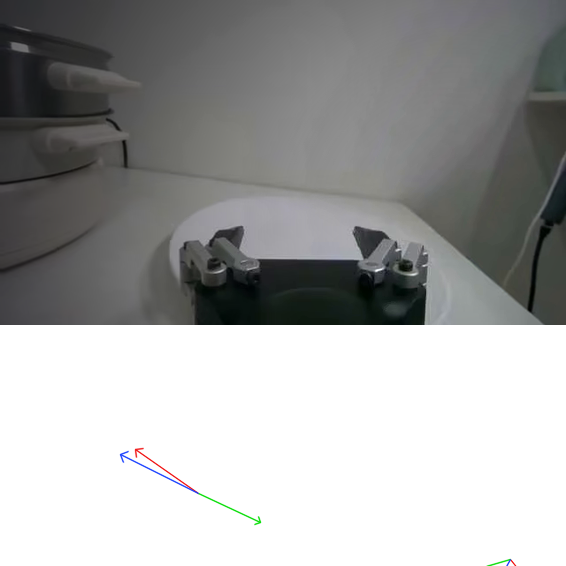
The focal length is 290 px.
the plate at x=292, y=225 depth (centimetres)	45
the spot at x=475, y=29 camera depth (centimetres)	57
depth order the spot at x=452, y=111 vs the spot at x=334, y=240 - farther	spot at x=452, y=111
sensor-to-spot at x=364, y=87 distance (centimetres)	60
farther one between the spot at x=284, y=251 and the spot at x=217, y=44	spot at x=217, y=44
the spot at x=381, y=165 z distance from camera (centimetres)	64
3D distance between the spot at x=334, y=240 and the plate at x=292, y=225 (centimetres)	7
